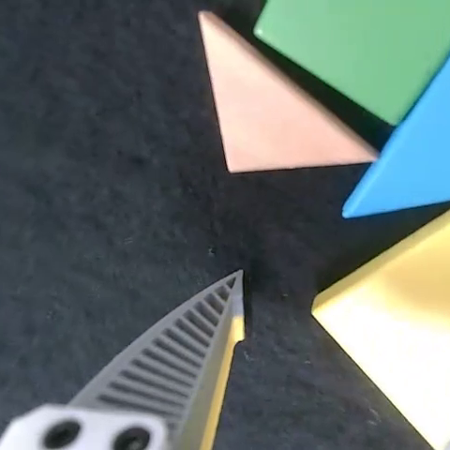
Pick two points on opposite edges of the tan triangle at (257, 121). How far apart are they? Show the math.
Real span ≈ 2.5 cm
Edges: (225, 159), (292, 81)
Apparent span = √((292 − 225)² + (159 − 81)²) = 103 px
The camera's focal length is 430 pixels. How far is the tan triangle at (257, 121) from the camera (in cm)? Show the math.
Depth = focal length × real span / apparent span = 430 × 2.5 / 103 = 10.4 cm
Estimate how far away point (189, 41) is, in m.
0.11
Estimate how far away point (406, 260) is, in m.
0.11
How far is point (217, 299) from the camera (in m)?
0.12
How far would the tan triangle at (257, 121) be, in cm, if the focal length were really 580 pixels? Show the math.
Depth = focal length × real span / apparent span = 580 × 2.5 / 103 = 14.1 cm
